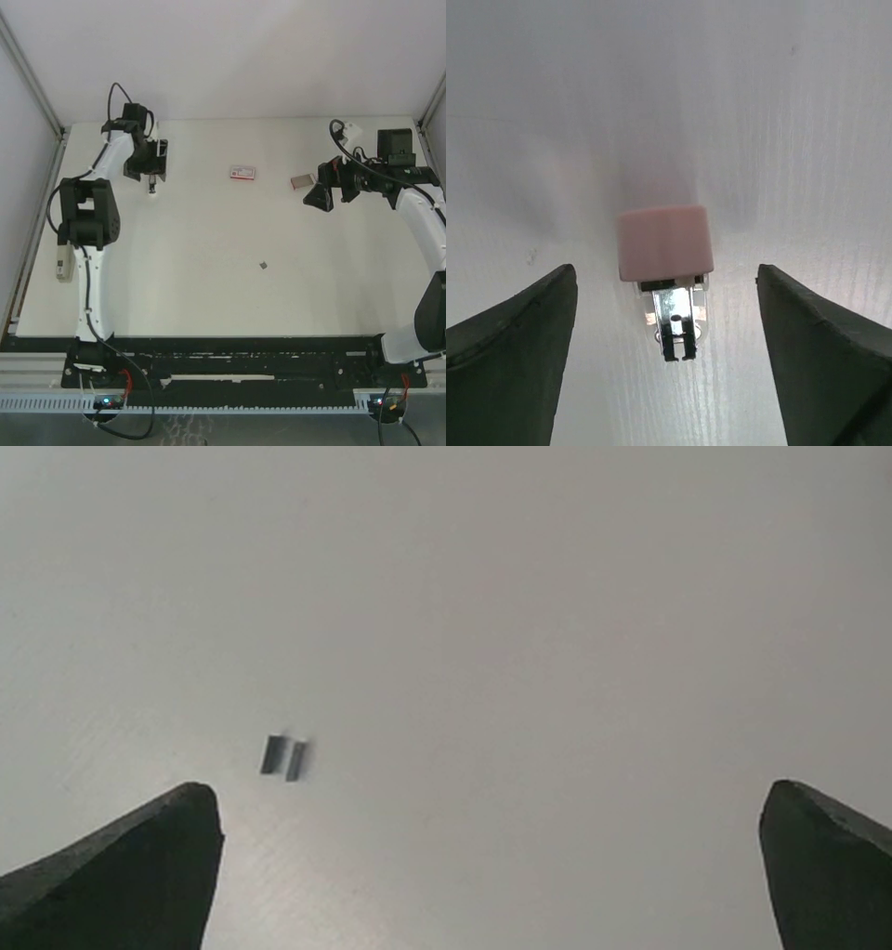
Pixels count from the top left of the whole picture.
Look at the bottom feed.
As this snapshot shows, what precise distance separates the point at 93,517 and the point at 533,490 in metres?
0.21

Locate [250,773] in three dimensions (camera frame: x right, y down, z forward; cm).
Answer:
(-8.0, 3.1, 38.1)

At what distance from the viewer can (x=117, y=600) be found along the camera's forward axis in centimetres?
41.4

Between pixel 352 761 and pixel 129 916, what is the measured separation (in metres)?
0.25

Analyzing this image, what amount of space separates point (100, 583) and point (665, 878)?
0.28m

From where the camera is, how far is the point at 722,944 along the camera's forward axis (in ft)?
1.02

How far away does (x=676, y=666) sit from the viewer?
32.6cm

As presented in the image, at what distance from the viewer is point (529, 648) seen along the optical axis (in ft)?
1.14

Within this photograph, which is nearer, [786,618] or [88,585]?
[786,618]

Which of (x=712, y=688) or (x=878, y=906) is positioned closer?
(x=878, y=906)

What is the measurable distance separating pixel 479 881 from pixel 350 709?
0.09 meters

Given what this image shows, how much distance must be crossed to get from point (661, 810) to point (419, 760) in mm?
95

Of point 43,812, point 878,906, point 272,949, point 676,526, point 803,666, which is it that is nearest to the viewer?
point 878,906

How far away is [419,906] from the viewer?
0.35 metres

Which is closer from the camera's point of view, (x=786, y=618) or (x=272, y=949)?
(x=786, y=618)

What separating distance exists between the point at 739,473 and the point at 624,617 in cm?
6.7

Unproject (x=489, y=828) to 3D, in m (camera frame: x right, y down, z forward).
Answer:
(0.017, 0.050, 0.343)

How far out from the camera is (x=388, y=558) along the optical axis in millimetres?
370

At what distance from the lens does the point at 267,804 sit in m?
0.38

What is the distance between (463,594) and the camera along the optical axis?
357 mm

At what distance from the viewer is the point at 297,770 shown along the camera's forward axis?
37.3 centimetres

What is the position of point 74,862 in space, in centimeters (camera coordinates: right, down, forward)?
(-4.3, 1.9, 10.9)

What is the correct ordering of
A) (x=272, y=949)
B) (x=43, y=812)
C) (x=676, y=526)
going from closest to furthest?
(x=676, y=526) → (x=272, y=949) → (x=43, y=812)
